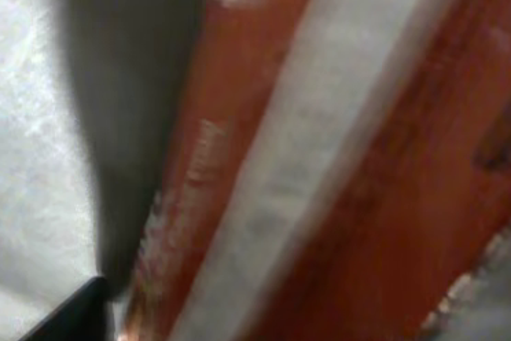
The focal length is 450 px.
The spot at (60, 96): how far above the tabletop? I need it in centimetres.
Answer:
0.0
